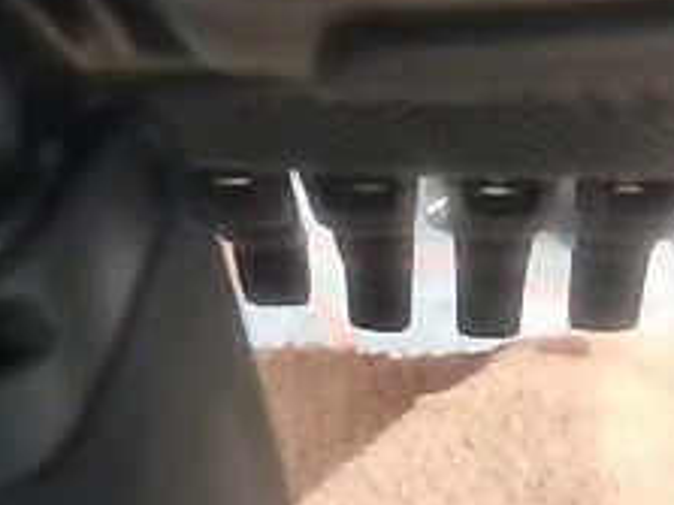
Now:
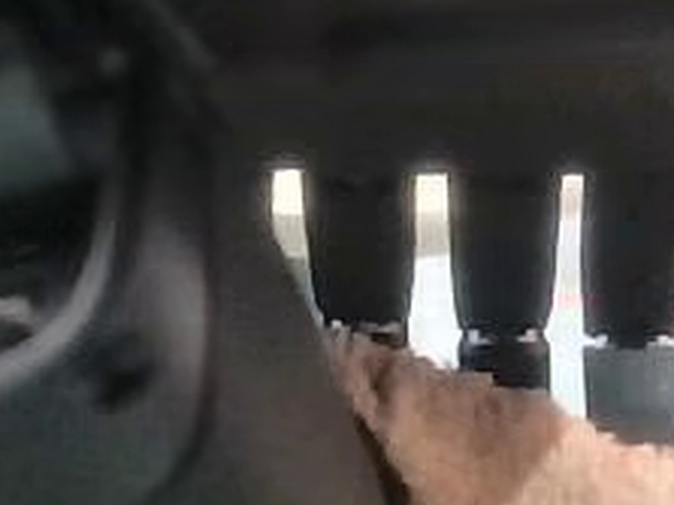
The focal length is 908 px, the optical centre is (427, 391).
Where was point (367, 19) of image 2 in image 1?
on the gripper
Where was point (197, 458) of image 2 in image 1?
on the gripper
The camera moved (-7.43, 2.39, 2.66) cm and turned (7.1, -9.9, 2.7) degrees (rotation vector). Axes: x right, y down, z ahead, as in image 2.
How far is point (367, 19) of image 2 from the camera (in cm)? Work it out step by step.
Match in image 1: it moves with the camera, so can't triangulate
Depth ≈ 5.3 cm
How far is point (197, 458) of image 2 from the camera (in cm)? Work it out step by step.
Match in image 1: it moves with the camera, so can't triangulate
Depth ≈ 5.4 cm
